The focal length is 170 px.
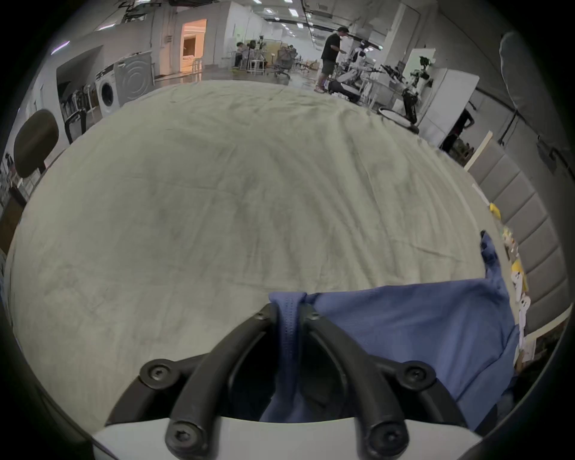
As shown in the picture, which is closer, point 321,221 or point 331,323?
point 331,323

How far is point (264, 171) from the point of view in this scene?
0.587 ft

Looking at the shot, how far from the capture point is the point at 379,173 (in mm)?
236

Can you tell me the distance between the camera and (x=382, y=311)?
104 mm

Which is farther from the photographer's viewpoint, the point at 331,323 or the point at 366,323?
the point at 366,323

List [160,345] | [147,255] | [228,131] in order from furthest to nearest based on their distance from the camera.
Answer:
[228,131] → [147,255] → [160,345]

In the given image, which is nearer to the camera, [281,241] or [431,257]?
[281,241]

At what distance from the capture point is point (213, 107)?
28.2cm

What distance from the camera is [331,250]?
138 mm

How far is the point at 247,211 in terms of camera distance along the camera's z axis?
0.145m

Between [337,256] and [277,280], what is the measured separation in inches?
2.10

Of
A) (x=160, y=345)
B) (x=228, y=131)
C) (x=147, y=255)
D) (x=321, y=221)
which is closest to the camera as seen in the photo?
(x=160, y=345)

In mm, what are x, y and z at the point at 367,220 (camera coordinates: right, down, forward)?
(83, -10, 167)

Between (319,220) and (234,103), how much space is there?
0.361m

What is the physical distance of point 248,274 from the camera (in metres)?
0.115

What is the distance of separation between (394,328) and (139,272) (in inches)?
7.88

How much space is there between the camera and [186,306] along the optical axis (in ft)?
0.307

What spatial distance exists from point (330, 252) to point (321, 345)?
0.083 meters

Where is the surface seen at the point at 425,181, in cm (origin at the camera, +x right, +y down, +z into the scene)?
(29.9, -10.8, 28.3)

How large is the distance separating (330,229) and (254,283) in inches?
3.17

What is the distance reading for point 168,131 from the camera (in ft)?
0.683

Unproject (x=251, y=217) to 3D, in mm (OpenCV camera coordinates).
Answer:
(-31, -11, 142)

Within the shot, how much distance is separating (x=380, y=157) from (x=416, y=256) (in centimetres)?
21.1
